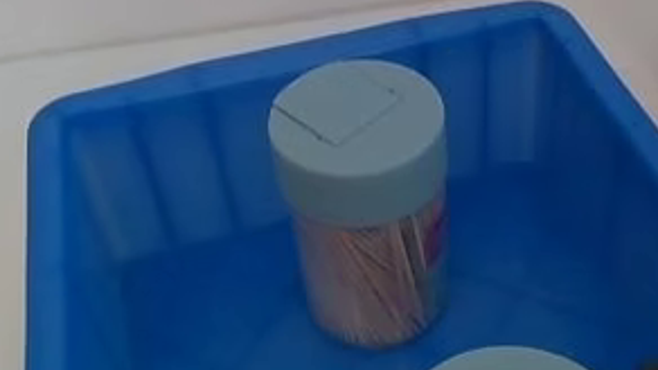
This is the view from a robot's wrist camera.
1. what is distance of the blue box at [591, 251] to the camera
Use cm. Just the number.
28.9
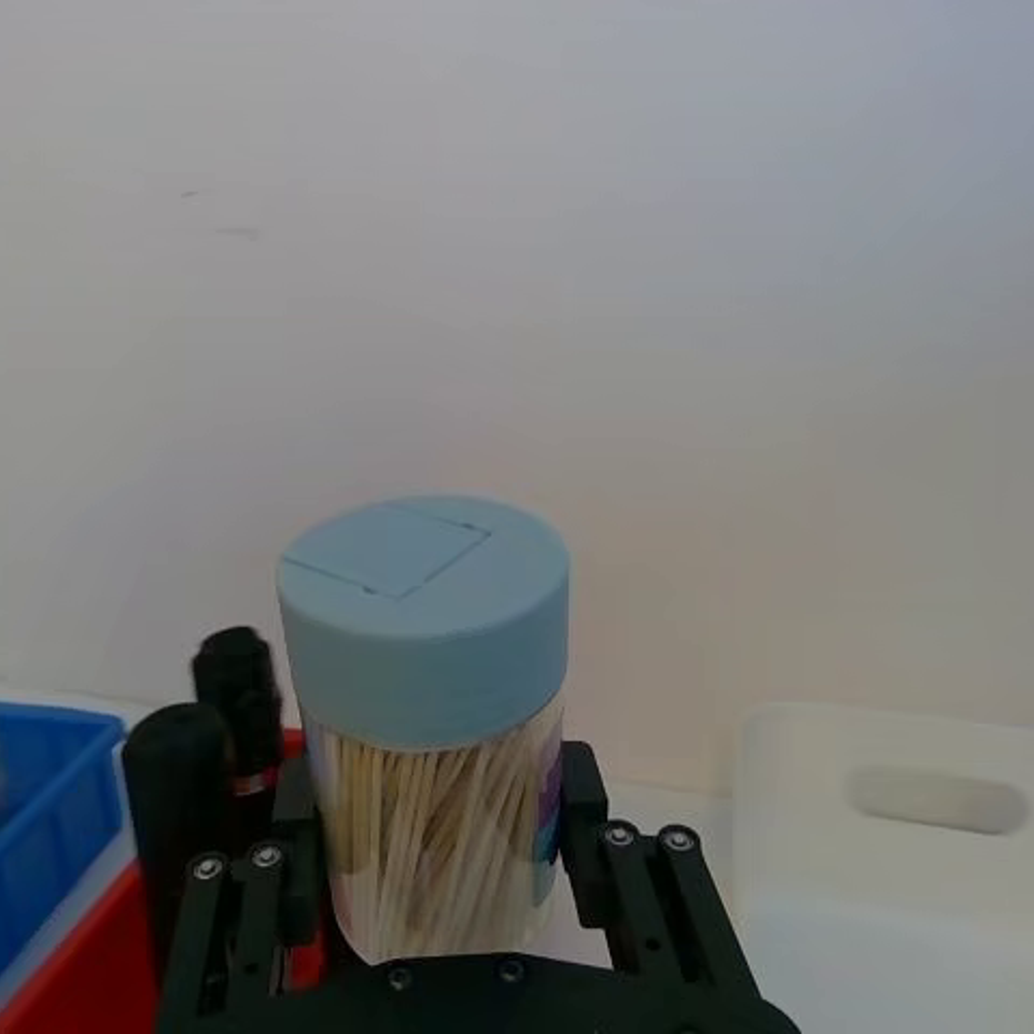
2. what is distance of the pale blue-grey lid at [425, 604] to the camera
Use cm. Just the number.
12.0
